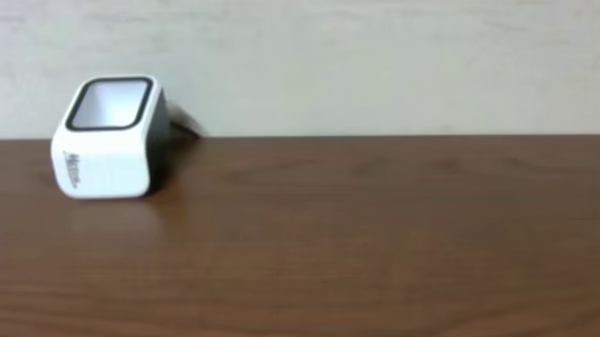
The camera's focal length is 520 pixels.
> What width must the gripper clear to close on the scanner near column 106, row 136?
104 mm
